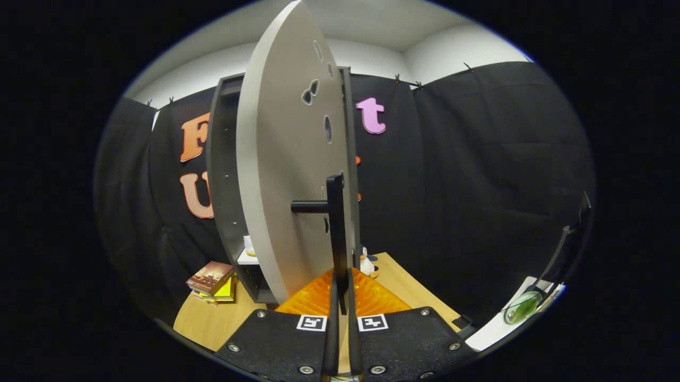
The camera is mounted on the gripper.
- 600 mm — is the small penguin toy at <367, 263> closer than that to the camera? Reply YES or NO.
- NO
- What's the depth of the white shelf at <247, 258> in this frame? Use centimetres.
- 39.5 cm
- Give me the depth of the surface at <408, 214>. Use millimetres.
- 1096 mm
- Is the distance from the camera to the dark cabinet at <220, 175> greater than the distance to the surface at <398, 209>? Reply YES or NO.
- NO
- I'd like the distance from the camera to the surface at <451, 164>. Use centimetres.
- 88.5 cm
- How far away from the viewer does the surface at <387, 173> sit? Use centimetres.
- 100.9 cm
